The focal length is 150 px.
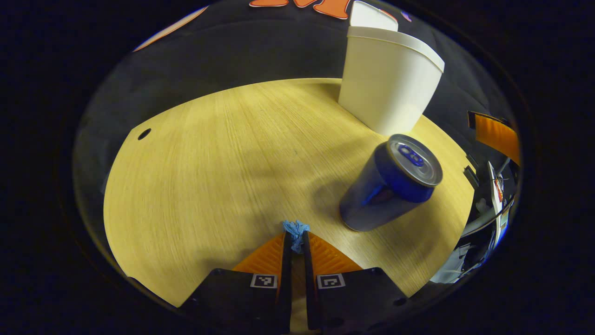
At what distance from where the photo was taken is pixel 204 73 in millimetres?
276

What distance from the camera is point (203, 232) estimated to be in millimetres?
136

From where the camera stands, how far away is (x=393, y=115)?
0.733 ft

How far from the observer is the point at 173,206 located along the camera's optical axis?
0.480ft

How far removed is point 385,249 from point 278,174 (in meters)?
0.178

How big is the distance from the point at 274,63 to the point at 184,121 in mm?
338

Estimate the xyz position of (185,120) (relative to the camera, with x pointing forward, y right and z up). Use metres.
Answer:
(0.256, -0.256, 0.133)

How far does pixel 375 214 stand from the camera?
11.0 cm

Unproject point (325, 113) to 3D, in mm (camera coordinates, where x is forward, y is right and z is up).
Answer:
(299, 63, 144)

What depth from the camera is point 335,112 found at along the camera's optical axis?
30.7 centimetres

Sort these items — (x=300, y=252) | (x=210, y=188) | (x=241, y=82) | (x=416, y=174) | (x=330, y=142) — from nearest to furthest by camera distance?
1. (x=416, y=174)
2. (x=300, y=252)
3. (x=210, y=188)
4. (x=330, y=142)
5. (x=241, y=82)

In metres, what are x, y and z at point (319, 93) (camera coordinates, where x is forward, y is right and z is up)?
(0.369, 0.067, 0.251)

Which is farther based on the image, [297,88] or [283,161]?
[297,88]

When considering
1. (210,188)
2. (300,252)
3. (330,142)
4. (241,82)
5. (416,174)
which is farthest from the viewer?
(241,82)

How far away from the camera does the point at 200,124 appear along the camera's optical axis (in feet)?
0.815

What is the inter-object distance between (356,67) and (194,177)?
0.383 meters

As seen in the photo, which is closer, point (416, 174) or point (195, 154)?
point (416, 174)

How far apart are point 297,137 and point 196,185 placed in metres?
0.176

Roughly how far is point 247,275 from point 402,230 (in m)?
0.195

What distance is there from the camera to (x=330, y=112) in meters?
0.304

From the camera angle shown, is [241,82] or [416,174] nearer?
[416,174]

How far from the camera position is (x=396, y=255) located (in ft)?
0.420

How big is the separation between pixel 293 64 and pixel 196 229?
0.558 metres
